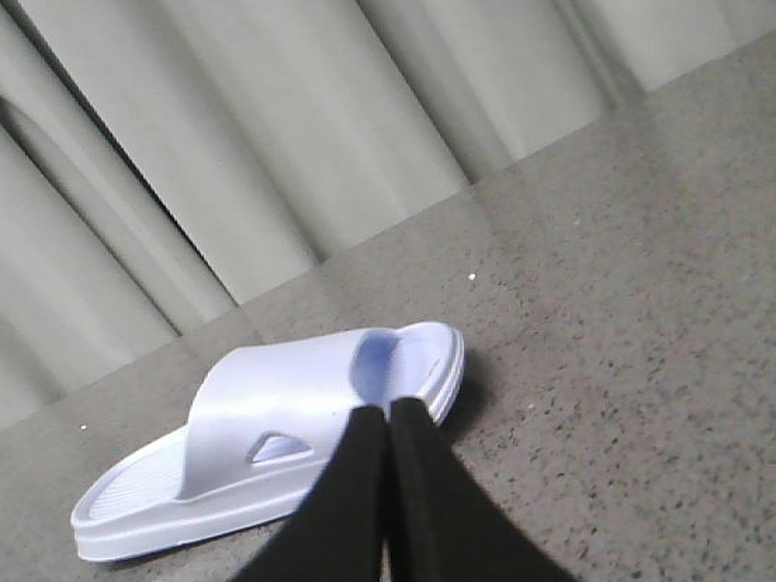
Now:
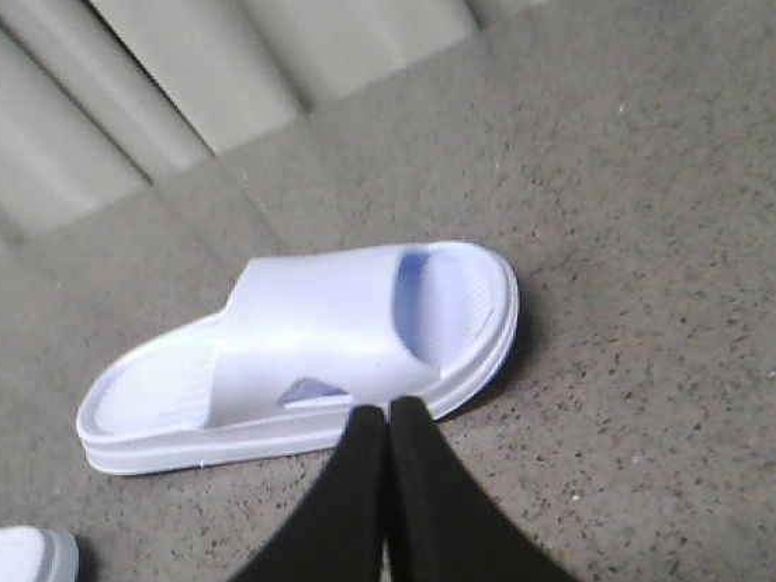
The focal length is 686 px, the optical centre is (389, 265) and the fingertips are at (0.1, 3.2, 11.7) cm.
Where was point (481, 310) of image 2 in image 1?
[431, 365]
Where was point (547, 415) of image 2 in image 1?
[488, 454]
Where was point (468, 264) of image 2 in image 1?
[427, 338]
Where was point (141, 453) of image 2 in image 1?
[124, 535]
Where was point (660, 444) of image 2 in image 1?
[581, 460]
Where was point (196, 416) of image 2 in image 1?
[174, 492]
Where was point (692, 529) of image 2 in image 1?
[601, 520]
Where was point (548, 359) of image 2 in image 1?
[495, 412]
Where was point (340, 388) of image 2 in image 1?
[302, 441]
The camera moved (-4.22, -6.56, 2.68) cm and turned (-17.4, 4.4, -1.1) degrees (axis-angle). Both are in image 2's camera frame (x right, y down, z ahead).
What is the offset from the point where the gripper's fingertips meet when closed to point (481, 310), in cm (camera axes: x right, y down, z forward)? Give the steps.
Match in image 1: (431, 365)
Lens distortion: small
Corrected for the turn = (431, 365) rotated by (17.4, -4.4, 1.1) degrees = (378, 155)
Shift in y = 155 - 310 = -155 px
Pixels from centre = 155 - 265 = -110 px
Depth = (focal length * move down - pixels from centre * move ahead) / shift = (686 * (-6.56) - (-110) * 2.68) / (-155) = (-4500.16 - (-294.8)) / (-155) = -4205.36 / (-155) = 27.1 cm
Right of the camera = (x - centre x) * depth / focal length = (481 - 389) * 27.1 / 686 = 3.6 cm
Down from the camera = (y - centre y) * depth / focal length = (310 - 265) * 27.1 / 686 = 1.8 cm
Offset = (right, down, depth) - fingertips = (3.6, 1.8, 27.1) - (0.1, 3.2, 11.7) = (3.5, -1.4, 15.4) cm
If I closed now, would that point be between the fingertips? no
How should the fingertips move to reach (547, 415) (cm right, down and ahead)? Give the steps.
Match in image 1: (488, 454)
Lens distortion: small
Corrected for the turn = (488, 454) rotated by (17.4, -4.4, 1.1) degrees = (430, 242)
Shift in y = 242 - 415 = -173 px
Pixels from centre = 242 - 265 = -23 px
Depth = (focal length * move down - pixels from centre * move ahead) / shift = (686 * (-6.56) - (-23) * 2.68) / (-173) = (-4500.16 - (-61.64)) / (-173) = -4438.52 / (-173) = 25.7 cm
Right of the camera = (x - centre x) * depth / focal length = (547 - 389) * 25.7 / 686 = 5.9 cm
Down from the camera = (y - centre y) * depth / focal length = (415 - 265) * 25.7 / 686 = 5.6 cm
Offset = (right, down, depth) - fingertips = (5.9, 5.6, 25.7) - (0.1, 3.2, 11.7) = (5.8, 2.4, 14.0) cm
If I closed now, would that point be between the fingertips? no
